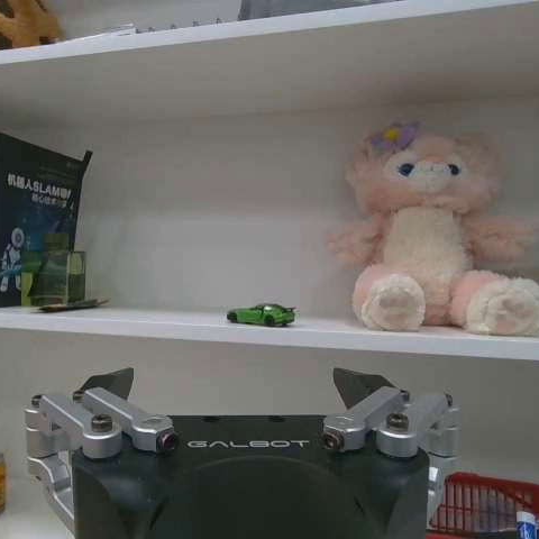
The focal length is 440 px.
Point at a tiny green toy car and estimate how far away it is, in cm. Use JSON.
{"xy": [273, 314], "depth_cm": 48.9}
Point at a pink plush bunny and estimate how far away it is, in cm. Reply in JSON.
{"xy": [423, 188], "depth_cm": 54.4}
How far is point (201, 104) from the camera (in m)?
0.685
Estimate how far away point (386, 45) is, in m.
0.498
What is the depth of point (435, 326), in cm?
52.4
